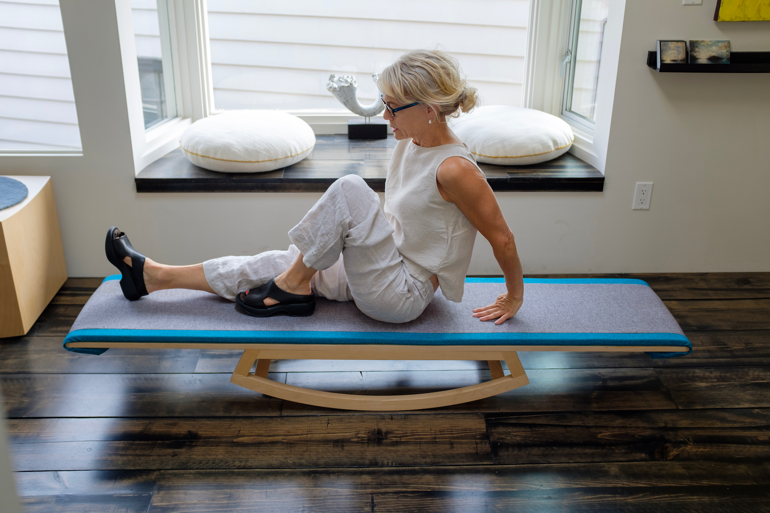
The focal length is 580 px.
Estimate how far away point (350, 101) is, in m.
2.904
